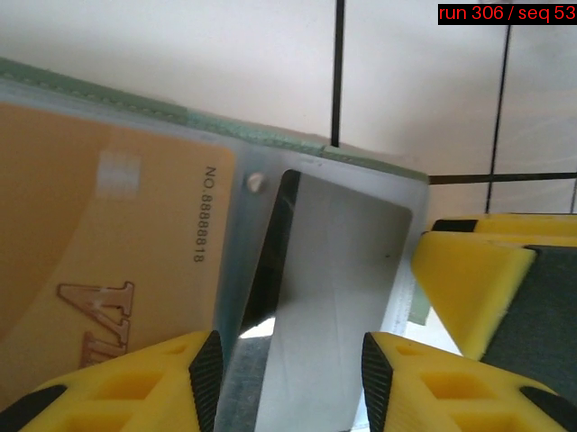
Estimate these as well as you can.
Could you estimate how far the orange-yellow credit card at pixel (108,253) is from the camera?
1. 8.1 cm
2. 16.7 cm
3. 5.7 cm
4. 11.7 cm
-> 1
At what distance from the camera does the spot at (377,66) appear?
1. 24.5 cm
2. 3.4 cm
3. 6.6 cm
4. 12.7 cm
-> 4
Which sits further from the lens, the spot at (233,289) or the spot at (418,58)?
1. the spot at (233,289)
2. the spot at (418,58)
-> 2
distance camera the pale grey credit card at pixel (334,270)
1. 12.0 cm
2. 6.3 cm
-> 1
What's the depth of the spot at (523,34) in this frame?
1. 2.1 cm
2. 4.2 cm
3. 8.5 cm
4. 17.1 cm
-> 4
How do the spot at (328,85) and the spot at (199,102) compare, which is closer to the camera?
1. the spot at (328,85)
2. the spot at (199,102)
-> 2
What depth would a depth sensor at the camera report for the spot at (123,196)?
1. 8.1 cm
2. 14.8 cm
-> 1
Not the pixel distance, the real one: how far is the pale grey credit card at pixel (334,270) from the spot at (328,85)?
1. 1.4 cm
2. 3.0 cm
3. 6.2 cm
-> 3
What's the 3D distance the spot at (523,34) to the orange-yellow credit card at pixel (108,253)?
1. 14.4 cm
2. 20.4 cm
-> 2
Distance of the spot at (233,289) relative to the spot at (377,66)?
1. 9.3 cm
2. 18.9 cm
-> 1
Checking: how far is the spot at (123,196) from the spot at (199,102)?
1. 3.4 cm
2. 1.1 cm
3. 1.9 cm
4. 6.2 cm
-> 1
